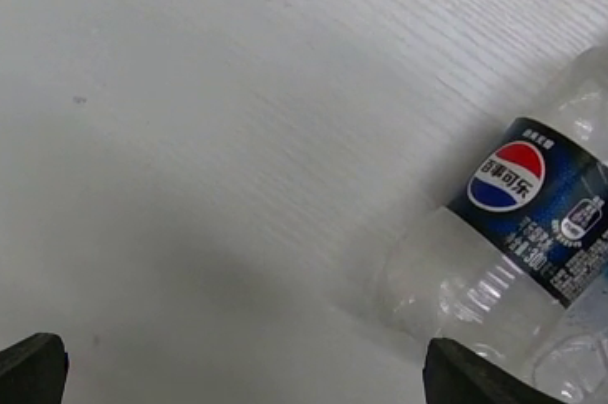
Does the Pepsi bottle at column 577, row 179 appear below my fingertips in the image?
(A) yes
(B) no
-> (B) no
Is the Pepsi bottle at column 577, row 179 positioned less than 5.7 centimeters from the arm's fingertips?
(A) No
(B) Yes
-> (A) No
